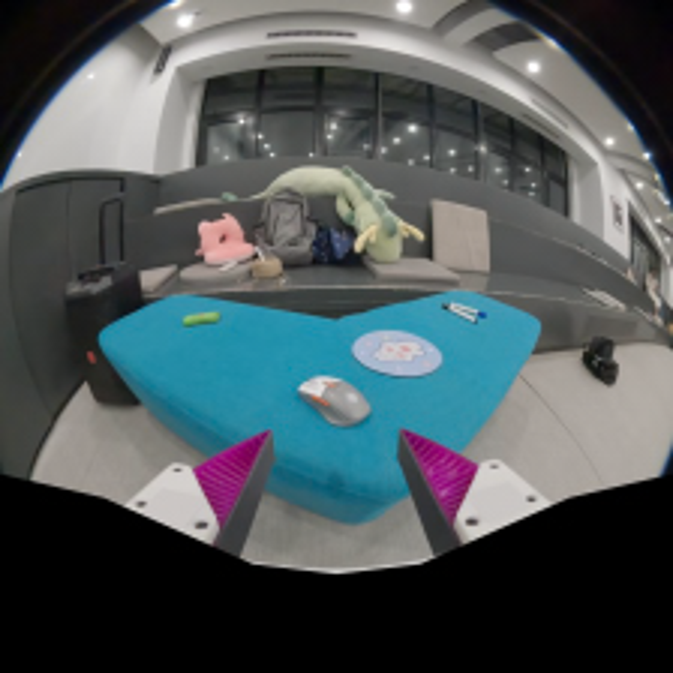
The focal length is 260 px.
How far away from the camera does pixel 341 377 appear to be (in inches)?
19.38

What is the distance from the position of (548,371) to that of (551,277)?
3.978 feet

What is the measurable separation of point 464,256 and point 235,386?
164.3 cm

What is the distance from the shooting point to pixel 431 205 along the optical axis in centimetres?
150.0

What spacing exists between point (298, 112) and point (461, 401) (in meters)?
3.346

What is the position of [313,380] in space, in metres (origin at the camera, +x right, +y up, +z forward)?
(-0.039, -0.076, 0.444)

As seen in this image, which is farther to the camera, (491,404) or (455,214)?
(455,214)

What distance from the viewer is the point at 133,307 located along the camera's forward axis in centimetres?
85.2

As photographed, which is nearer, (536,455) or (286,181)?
(536,455)

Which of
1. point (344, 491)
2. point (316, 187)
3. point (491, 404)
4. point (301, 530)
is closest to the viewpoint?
point (344, 491)

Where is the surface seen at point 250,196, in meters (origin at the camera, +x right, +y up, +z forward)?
(-0.686, 1.106, 1.807)

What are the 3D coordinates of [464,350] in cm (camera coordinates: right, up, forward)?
(31.5, -3.6, 59.9)

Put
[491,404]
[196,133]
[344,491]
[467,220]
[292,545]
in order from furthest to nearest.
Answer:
1. [196,133]
2. [467,220]
3. [292,545]
4. [491,404]
5. [344,491]

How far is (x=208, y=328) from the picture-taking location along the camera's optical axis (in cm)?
66.7

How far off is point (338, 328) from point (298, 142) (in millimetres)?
2827

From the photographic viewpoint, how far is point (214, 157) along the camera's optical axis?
90.65 inches

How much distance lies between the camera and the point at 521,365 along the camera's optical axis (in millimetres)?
581

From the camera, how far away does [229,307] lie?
0.829 m

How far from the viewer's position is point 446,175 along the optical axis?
1.886m

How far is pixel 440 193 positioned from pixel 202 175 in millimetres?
2041

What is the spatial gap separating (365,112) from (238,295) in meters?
2.948

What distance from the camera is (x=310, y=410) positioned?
1.337 ft

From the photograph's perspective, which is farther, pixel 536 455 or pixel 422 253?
pixel 422 253
